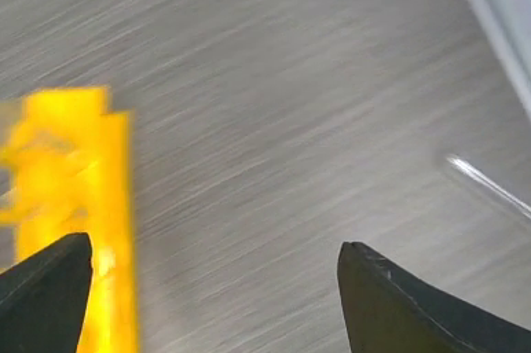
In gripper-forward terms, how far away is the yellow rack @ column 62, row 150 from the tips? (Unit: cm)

About 11.3 cm

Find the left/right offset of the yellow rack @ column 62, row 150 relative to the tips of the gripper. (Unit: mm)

Left by 81 mm

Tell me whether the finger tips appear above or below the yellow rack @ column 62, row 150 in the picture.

Below

